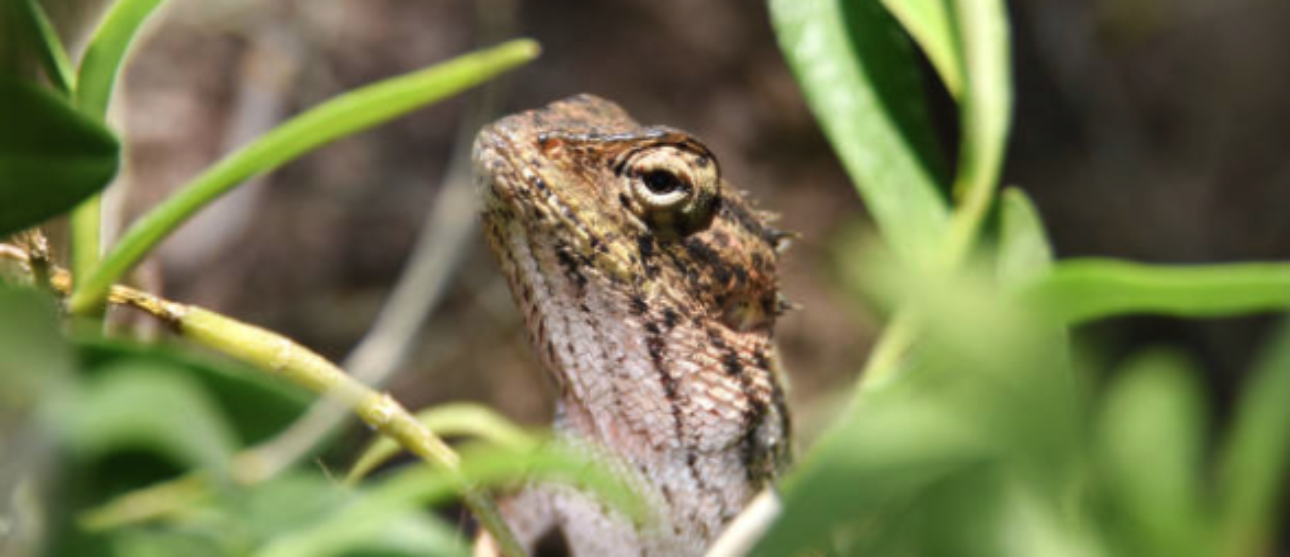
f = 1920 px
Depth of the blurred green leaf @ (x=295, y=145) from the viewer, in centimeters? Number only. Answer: 14.7
